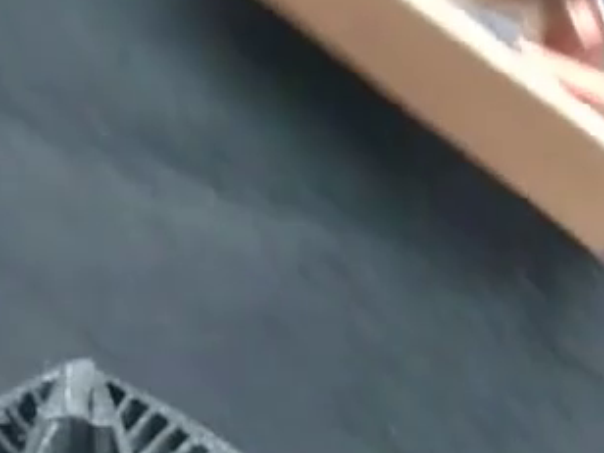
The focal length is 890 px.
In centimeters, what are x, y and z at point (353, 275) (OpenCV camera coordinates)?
(1.3, 1.3, 23.5)

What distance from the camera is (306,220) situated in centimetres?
23.6

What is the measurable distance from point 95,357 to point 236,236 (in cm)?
4.8

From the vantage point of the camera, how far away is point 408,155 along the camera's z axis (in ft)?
0.820

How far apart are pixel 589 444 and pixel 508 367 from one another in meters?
0.027

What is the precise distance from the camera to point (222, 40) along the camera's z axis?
245 mm

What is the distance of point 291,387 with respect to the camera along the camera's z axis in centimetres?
22.1

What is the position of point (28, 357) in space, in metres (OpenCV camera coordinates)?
(-0.065, 0.032, 0.207)

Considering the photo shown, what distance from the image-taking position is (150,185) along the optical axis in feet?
0.746

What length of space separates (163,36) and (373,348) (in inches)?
3.93

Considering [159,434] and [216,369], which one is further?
[216,369]

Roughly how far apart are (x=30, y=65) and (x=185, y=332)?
82mm

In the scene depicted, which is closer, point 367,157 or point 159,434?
point 159,434

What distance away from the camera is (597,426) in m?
0.239

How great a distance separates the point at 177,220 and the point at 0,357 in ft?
0.184

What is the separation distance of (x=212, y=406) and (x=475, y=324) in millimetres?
72

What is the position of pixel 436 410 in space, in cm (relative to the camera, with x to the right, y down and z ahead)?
(3.3, 4.6, 22.9)

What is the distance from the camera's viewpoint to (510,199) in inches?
10.02

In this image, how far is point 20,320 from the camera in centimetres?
20.9

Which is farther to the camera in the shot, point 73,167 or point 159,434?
point 73,167

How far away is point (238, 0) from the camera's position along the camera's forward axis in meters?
0.250
